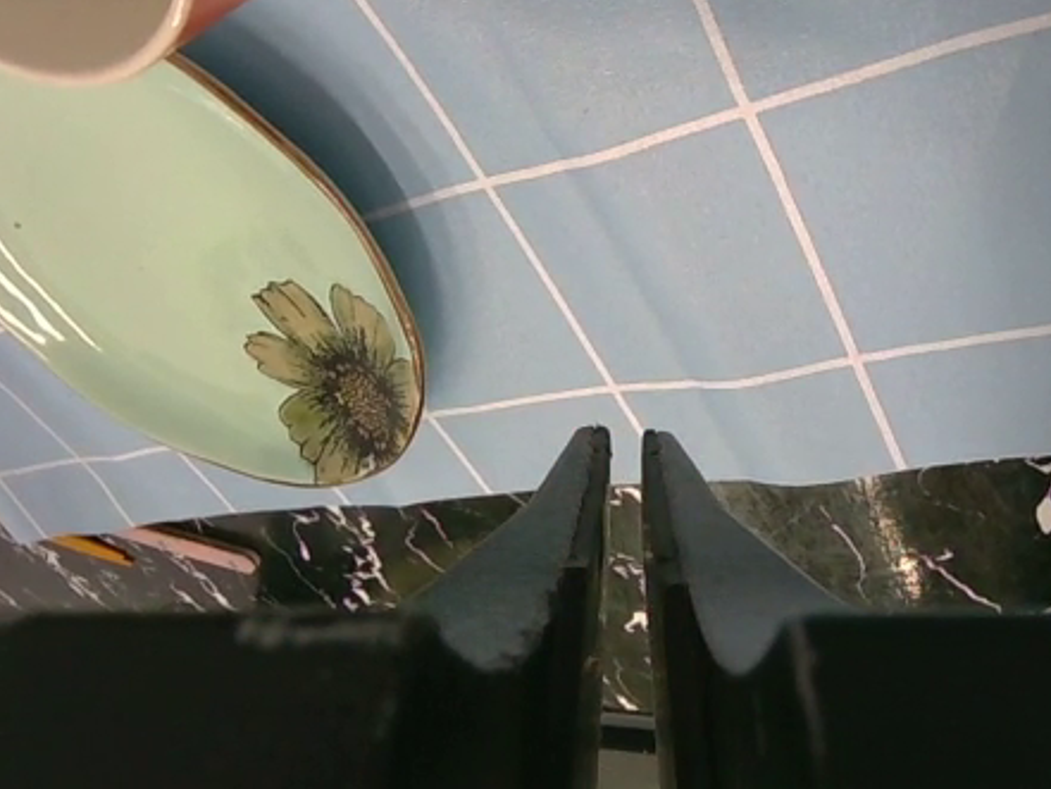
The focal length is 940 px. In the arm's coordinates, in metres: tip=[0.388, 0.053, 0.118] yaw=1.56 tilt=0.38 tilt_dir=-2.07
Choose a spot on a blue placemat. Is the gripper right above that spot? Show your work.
Blue placemat: pixel (775, 98)
Where the gripper would land: (770, 135)
Error right in the picture ~ 0.001 m
Error up in the picture ~ 0.010 m
Picture right, in the arm's axes = (cos(yaw), sin(yaw)) = (cos(1.56), sin(1.56)) = (0.011, 1.000)
Picture up, in the arm's axes = (-sin(yaw), cos(yaw)) = (-1.000, 0.011)
Move = error right * picture right + error up * picture up = 0.001 * (0.011, 1.000) + 0.010 * (-1.000, 0.011) = (-0.010, 0.001) m
New position = tip + move = (0.388, 0.053) + (-0.010, 0.001) = (0.378, 0.054) m
Length of the move = sqrt((-0.010)**2 + 0.001**2) = 0.010 m
Lined up (within 0.02 m)? 0.010 < 0.02, so yes
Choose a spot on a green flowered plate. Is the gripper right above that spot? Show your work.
Green flowered plate: pixel (156, 241)
Where the gripper would land: (770, 135)
Error right in the picture ~ -0.207 m
Error up in the picture ~ -0.073 m
Picture right, in the arm's axes = (cos(yaw), sin(yaw)) = (cos(1.56), sin(1.56)) = (0.011, 1.000)
Picture up, in the arm's axes = (-sin(yaw), cos(yaw)) = (-1.000, 0.011)
Move = error right * picture right + error up * picture up = -0.207 * (0.011, 1.000) + (-0.073) * (-1.000, 0.011) = (0.071, -0.208) m
New position = tip + move = (0.388, 0.053) + (0.071, -0.208) = (0.459, -0.155) m
Length of the move = sqrt(0.071**2 + (-0.208)**2) = 0.220 m
Lined up (within 0.02 m)? 0.220 >= 0.02, so no
